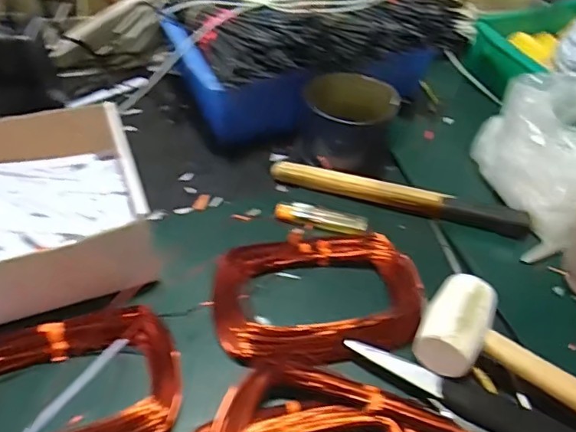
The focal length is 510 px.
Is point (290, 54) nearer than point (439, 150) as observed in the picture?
Yes

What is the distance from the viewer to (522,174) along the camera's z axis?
1.645ft

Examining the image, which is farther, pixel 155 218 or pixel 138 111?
pixel 138 111

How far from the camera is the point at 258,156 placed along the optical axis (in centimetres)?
57.8

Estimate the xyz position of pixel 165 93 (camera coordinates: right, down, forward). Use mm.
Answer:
(-155, -156, 644)

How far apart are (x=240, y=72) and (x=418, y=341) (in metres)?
0.312

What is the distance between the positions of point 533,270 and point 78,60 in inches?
22.71

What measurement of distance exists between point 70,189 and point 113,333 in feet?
0.517

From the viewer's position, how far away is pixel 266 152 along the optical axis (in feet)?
1.920

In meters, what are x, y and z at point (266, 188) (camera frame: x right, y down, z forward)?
(-0.023, -0.029, 0.546)

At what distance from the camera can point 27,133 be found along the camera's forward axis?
500 mm

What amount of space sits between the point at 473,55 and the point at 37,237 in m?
0.595

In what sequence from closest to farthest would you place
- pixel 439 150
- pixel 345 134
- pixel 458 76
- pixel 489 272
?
pixel 489 272
pixel 345 134
pixel 439 150
pixel 458 76

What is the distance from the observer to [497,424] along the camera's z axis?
0.379 meters

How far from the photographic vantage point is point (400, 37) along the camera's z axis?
20.64 inches

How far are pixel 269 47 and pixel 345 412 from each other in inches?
14.27

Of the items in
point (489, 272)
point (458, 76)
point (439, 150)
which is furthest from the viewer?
point (458, 76)

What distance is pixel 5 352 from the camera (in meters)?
0.387

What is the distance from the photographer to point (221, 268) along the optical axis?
0.447 meters

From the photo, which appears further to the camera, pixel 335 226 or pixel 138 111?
pixel 138 111

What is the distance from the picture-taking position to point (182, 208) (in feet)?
1.700

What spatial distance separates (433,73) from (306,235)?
1.234 feet

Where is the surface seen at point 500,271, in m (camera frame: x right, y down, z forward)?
(0.202, 0.053, 0.483)
